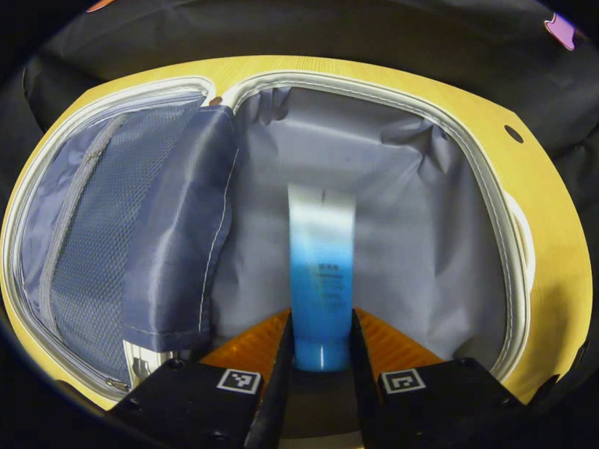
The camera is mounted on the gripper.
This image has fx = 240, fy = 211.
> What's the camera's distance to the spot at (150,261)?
around 9.3 centimeters
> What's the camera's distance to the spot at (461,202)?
around 15.8 centimeters
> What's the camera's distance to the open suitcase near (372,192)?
around 19.1 centimeters
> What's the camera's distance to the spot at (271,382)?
around 7.1 centimeters
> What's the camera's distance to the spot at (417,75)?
around 33.2 centimeters
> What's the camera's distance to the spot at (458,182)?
around 16.3 centimeters
